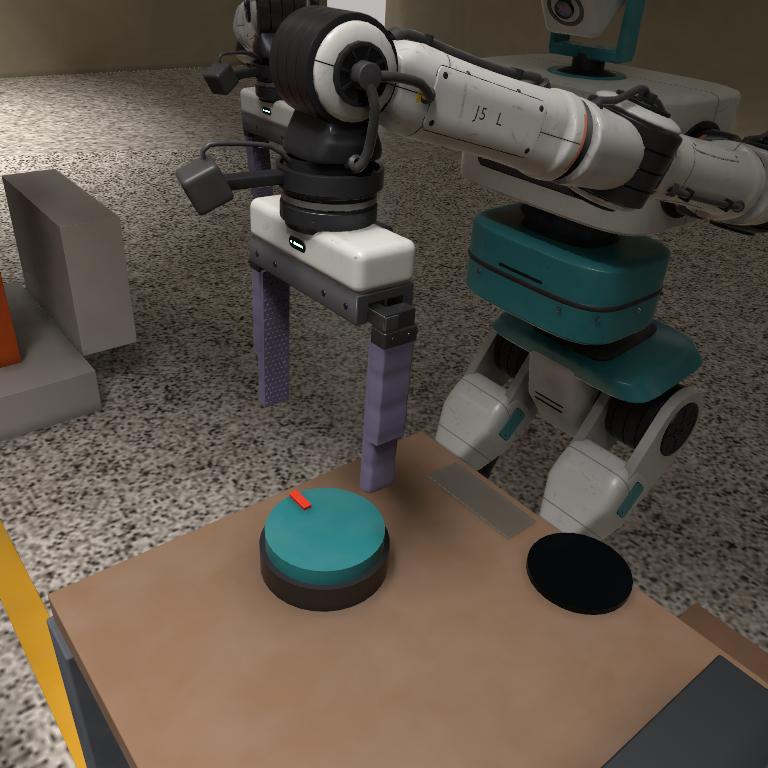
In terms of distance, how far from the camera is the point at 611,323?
3.271 ft

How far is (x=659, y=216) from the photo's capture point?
2.935ft

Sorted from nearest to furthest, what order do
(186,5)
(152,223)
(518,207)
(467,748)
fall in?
(467,748) < (518,207) < (152,223) < (186,5)

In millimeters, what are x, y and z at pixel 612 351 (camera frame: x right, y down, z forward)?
(367, -52, 1168)

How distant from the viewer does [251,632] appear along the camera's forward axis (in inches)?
22.03

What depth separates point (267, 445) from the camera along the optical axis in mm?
2118

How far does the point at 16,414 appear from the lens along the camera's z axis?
2.057 m

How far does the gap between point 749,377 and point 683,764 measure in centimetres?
247.8

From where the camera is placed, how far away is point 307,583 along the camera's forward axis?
1.877ft

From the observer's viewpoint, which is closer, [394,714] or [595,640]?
[394,714]

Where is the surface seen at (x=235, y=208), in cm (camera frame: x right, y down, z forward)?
(-79.3, -93.7, 387.9)

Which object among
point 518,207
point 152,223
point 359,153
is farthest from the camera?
point 152,223

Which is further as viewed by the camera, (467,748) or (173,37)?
(173,37)

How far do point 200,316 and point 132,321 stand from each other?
1.744 ft

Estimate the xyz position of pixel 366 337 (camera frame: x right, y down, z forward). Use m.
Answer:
(-0.066, -0.174, 2.721)

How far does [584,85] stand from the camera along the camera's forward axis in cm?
87.0

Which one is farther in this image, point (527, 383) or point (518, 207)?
point (527, 383)

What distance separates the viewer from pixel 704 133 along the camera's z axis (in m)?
0.850

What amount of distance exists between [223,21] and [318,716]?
325.48 inches

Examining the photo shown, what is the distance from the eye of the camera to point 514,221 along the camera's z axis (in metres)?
1.089

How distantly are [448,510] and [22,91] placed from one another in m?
6.741

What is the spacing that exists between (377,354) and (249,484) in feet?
5.177

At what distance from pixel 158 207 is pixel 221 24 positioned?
4.698 meters
